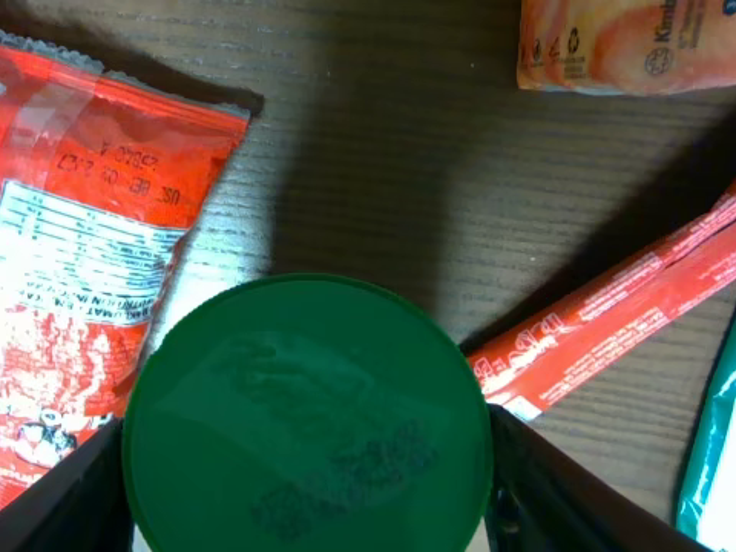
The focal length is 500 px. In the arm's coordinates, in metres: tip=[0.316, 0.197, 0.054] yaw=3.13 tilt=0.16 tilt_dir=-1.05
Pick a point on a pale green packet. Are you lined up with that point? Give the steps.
Pale green packet: at (735, 497)
Where the gripper would land: (313, 324)
Gap right in the picture ≈ 0.132 m
Gap up in the picture ≈ -0.048 m
Picture right, in the arm's axes = (cos(yaw), sin(yaw)) = (cos(3.13), sin(3.13)) = (-1.000, 0.012)
Picture up, in the arm's axes = (-sin(yaw), cos(yaw)) = (-0.012, -1.000)
Move = gap right × picture right + gap up × picture up = 0.132 × (-1.000, 0.012) + (-0.048) × (-0.012, -1.000) = (-0.131, 0.050) m
New position = tip + move = (0.316, 0.197) + (-0.131, 0.050) = (0.185, 0.247) m
Length of the move = √((-0.131)² + 0.050²) = 0.140 m
Lined up (within 0.02 m)? 0.140 ≥ 0.02, so no
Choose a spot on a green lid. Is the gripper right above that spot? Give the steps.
Green lid: at (308, 437)
Where the gripper would land: (313, 324)
Gap right in the picture ≈ 0.004 m
Gap up in the picture ≈ 0.018 m (measured in the arm's xy plane; from this camera angle, the point appears below the landing spot)
Picture right, in the arm's axes = (cos(yaw), sin(yaw)) = (cos(3.13), sin(3.13)) = (-1.000, 0.012)
Picture up, in the arm's axes = (-sin(yaw), cos(yaw)) = (-0.012, -1.000)
Move = gap right × picture right + gap up × picture up = 0.004 × (-1.000, 0.012) + 0.018 × (-0.012, -1.000) = (-0.004, -0.018) m
New position = tip + move = (0.316, 0.197) + (-0.004, -0.018) = (0.312, 0.179) m
Length of the move = √((-0.004)² + (-0.018)²) = 0.018 m
Lined up (within 0.02 m)? 0.018 < 0.02, so yes
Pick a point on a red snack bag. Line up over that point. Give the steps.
Red snack bag: at (19, 174)
Where the gripper would land: (313, 324)
Gap right in the picture ≈ -0.067 m
Gap up in the picture ≈ 0.049 m
Picture right, in the arm's axes = (cos(yaw), sin(yaw)) = (cos(3.13), sin(3.13)) = (-1.000, 0.012)
Picture up, in the arm's axes = (-sin(yaw), cos(yaw)) = (-0.012, -1.000)
Move = gap right × picture right + gap up × picture up = -0.067 × (-1.000, 0.012) + 0.049 × (-0.012, -1.000) = (0.066, -0.050) m
New position = tip + move = (0.316, 0.197) + (0.066, -0.050) = (0.382, 0.147) m
Length of the move = √(0.066² + (-0.050)²) = 0.083 m
Lined up to begin with (within 0.02 m)? 0.083 ≥ 0.02, so no
